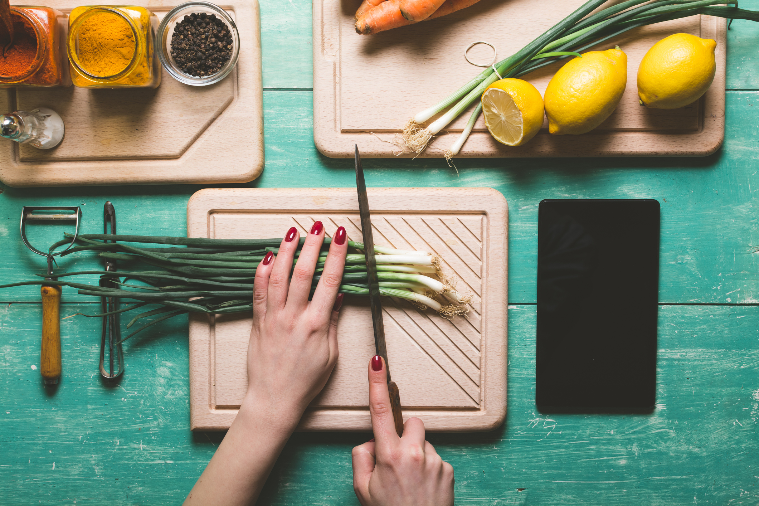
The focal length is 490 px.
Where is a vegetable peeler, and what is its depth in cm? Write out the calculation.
Position in the image: (50, 289)
Edges: (48, 207), (50, 383)
Apparent size = √((50 - 48)² + (383 - 207)²) = 176 px
Physical size ≈ 17.1 cm
Distance from the camera = focal length × physical size / apparent size = 490 × 17.1 / 176 = 47.6 cm
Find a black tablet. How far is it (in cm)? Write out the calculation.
Position in the image: (597, 304)
Edges: (594, 410), (600, 199)
Apparent size = √((600 - 594)² + (410 - 199)²) = 211 px
Physical size ≈ 20.5 cm
Distance from the camera = focal length × physical size / apparent size = 490 × 20.5 / 211 = 47.6 cm
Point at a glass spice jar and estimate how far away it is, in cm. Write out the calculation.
Position in the image: (113, 47)
Edges: (68, 29), (160, 65)
Apparent size = √((160 - 68)² + (65 - 29)²) = 99 px
Physical size ≈ 8.5 cm
Distance from the camera = focal length × physical size / apparent size = 490 × 8.5 / 99 = 42.1 cm
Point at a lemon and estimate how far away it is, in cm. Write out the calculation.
Position in the image: (585, 92)
Edges: (548, 130), (622, 52)
Apparent size = √((622 - 548)² + (130 - 52)²) = 108 px
Physical size ≈ 9.0 cm
Distance from the camera = focal length × physical size / apparent size = 490 × 9.0 / 108 = 40.8 cm
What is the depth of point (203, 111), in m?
0.466
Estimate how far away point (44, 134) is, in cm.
45.5
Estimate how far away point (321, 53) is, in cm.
46.3
